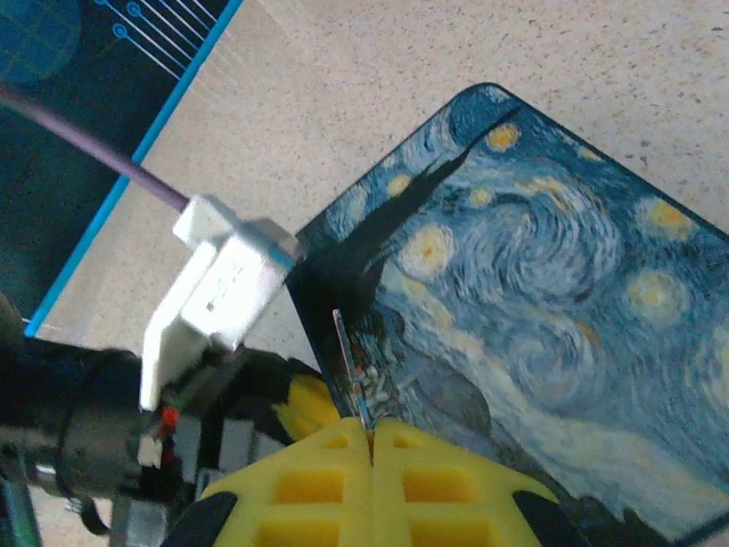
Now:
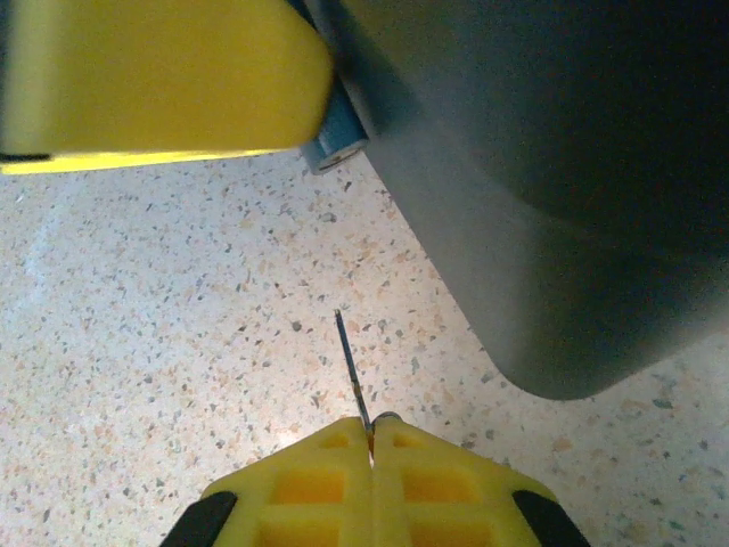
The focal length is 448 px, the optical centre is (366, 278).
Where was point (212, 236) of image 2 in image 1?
hidden
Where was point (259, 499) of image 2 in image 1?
on the gripper
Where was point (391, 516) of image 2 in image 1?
on the gripper
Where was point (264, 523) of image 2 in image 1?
on the gripper
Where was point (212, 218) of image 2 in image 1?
hidden
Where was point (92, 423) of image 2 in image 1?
out of view
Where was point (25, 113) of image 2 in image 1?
out of view
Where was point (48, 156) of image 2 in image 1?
out of view
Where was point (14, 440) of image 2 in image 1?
out of view
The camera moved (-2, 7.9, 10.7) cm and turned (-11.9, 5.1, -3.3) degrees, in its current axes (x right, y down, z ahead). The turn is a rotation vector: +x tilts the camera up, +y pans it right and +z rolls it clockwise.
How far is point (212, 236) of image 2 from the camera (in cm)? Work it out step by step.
Same point in image 1: hidden, so can't triangulate
Estimated depth ≈ 17.3 cm
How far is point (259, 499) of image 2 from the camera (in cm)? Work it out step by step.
Same point in image 1: it moves with the camera, so can't triangulate
Estimated depth ≈ 6.3 cm
